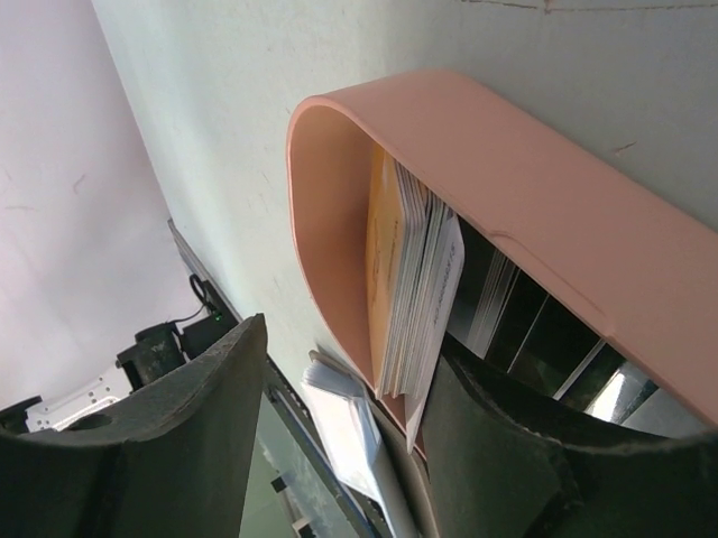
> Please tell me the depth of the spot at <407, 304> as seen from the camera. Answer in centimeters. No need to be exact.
13 cm.
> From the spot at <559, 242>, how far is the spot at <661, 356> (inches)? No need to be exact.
1 in.
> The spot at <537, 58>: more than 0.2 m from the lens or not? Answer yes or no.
No.
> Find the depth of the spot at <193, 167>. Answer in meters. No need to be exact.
0.51 m.
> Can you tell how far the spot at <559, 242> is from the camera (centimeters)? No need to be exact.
9 cm.
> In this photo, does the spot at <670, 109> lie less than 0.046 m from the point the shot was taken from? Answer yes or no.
No.
